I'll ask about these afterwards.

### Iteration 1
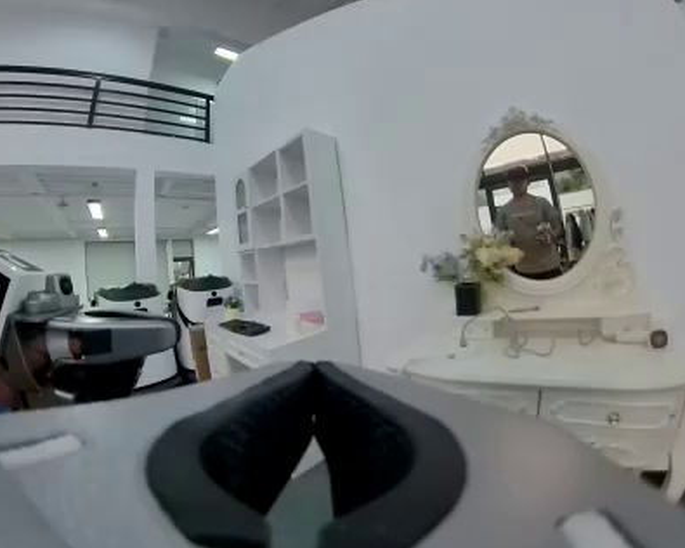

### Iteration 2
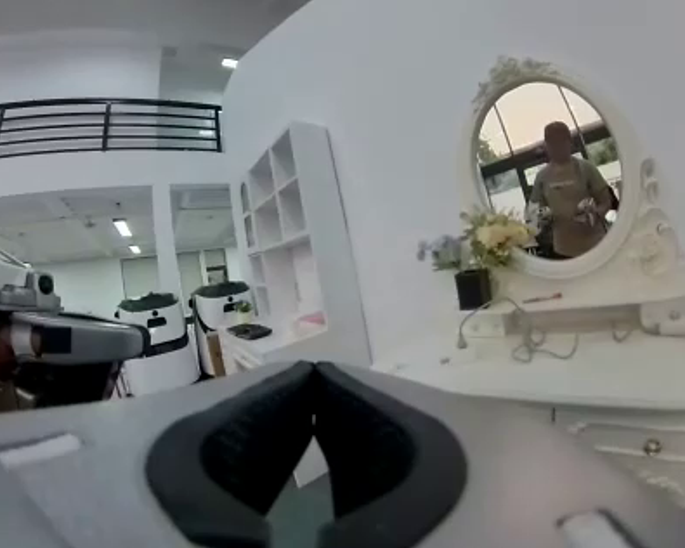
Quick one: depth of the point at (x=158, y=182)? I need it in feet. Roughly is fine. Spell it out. nine feet
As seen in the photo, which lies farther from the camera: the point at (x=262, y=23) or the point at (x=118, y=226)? the point at (x=118, y=226)
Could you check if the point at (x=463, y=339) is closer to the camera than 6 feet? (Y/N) Y
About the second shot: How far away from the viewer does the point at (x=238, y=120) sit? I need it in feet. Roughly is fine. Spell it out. nine feet
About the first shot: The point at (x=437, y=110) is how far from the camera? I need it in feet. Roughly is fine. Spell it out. four feet
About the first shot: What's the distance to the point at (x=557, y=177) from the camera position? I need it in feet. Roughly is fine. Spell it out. three feet
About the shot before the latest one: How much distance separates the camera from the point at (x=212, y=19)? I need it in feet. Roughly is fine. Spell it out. nine feet
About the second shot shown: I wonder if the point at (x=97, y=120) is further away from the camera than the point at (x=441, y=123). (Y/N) Y
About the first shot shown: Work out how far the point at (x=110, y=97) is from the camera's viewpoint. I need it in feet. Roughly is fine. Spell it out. seven feet
